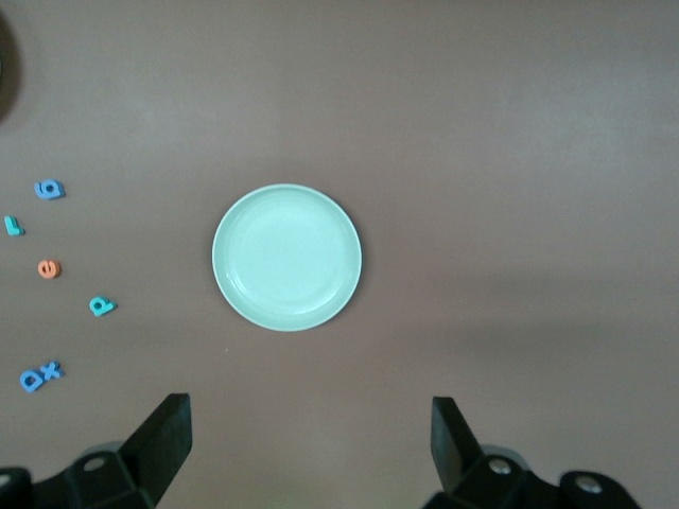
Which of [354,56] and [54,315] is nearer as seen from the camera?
[354,56]

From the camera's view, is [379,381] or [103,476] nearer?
[103,476]

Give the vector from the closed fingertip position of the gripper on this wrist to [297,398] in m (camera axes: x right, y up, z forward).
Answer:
(-0.055, -0.151, 0.445)

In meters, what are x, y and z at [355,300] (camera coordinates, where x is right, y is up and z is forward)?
(0.019, -0.063, 0.580)

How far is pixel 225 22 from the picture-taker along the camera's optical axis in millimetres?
517

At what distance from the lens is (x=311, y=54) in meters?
0.522

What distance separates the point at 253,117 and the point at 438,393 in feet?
1.538

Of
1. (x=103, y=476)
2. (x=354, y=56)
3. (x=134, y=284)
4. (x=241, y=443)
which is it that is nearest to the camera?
(x=103, y=476)

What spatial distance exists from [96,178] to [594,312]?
718mm

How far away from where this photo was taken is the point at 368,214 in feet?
1.832

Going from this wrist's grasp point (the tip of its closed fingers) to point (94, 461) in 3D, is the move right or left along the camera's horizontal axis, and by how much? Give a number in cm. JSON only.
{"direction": "left", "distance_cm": 5.4}

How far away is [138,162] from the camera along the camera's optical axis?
55.2cm

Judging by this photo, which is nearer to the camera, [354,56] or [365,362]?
[354,56]

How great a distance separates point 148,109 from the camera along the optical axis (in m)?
0.539

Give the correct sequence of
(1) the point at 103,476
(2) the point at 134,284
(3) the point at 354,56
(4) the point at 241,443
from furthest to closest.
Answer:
(4) the point at 241,443, (2) the point at 134,284, (3) the point at 354,56, (1) the point at 103,476

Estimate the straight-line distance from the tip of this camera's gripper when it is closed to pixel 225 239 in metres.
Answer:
0.420

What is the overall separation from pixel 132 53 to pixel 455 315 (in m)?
0.557

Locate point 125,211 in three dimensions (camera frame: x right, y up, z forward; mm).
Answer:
(-299, 62, 564)

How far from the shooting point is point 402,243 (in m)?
0.564

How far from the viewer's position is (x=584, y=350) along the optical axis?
58.6cm

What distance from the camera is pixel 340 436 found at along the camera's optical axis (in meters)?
0.617

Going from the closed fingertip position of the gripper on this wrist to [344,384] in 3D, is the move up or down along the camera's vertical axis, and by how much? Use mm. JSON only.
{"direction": "down", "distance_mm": 129}

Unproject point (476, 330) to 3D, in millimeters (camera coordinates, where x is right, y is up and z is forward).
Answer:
(192, -106, 584)

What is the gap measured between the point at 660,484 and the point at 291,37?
0.835 metres

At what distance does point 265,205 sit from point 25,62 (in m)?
0.361

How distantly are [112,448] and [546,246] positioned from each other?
71.2cm

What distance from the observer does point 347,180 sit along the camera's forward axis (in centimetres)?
55.1
